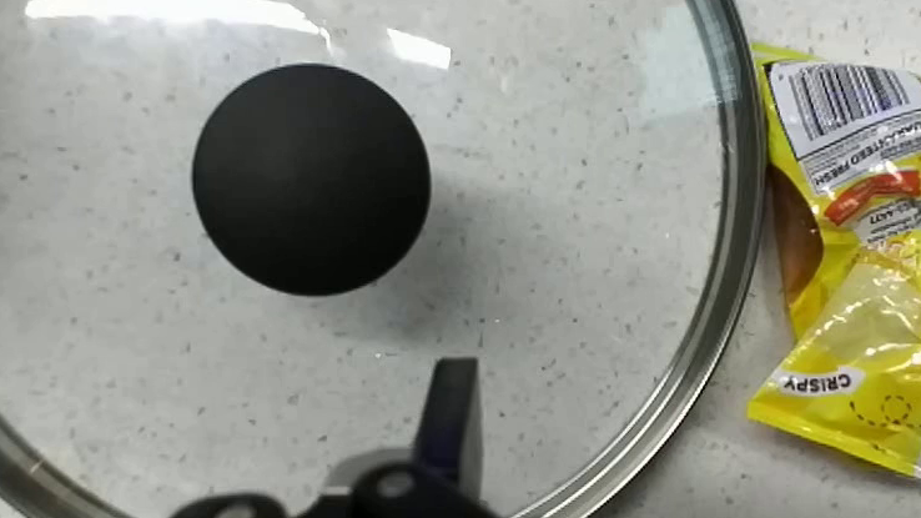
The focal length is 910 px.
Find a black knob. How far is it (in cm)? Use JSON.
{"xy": [313, 181], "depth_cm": 22.7}
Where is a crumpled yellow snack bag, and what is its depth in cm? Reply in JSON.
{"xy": [910, 260], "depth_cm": 27.9}
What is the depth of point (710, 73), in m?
0.307
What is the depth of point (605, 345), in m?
0.315
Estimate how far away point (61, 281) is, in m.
0.285
